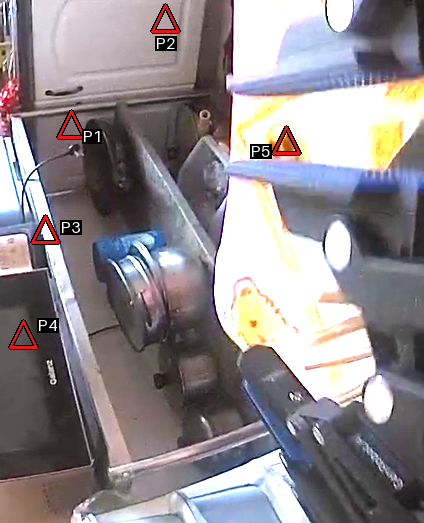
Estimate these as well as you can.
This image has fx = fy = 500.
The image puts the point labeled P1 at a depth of one hundred fifty-eight centimetres.
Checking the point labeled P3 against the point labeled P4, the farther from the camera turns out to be the point labeled P3.
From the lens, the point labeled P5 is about fifty-six centimetres away.
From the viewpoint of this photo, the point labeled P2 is one hundred forty-eight centimetres away.
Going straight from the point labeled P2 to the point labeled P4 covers one hundred thirteen centimetres.
